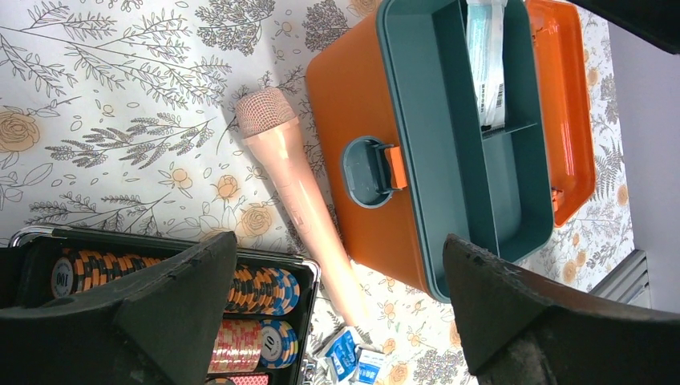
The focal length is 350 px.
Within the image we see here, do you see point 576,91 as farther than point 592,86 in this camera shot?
No

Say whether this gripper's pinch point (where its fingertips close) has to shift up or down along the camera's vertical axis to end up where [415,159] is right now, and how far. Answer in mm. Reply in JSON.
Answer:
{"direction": "up", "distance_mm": 46}

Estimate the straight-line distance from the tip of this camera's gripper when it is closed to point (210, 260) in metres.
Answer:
0.053

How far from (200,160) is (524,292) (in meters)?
0.263

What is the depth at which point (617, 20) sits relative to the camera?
7.69 inches

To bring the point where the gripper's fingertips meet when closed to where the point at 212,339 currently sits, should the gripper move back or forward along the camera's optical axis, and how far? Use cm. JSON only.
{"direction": "back", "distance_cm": 2.7}

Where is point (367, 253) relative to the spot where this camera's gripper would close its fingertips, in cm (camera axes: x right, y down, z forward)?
(2.5, 3.1, 15.3)

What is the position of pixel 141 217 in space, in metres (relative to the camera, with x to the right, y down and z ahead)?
(-0.155, 0.017, 0.265)

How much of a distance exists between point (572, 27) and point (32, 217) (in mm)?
541

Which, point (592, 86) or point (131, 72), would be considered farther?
point (592, 86)

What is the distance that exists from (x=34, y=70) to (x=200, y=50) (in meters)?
0.110

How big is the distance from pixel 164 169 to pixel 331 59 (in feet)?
0.515

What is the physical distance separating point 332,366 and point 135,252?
21.6 cm

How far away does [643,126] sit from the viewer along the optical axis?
620 mm

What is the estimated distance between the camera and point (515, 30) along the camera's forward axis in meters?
0.287

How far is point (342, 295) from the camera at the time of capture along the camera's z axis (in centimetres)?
32.6

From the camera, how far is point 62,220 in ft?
0.790

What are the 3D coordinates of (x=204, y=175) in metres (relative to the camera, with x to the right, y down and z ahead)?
(-0.114, -0.017, 0.286)

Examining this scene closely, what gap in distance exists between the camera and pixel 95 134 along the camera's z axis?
0.814ft

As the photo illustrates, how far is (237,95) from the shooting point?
11.67 inches

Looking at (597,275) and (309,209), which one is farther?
(597,275)

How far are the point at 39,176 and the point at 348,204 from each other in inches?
8.94

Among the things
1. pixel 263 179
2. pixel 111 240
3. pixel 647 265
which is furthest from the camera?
pixel 647 265

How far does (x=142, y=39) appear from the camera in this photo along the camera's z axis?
0.260 meters

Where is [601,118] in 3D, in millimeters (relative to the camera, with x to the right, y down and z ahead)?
(455, -137, 598)

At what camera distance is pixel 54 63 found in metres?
0.235

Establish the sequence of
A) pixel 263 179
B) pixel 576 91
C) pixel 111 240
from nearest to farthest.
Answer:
pixel 111 240 → pixel 263 179 → pixel 576 91
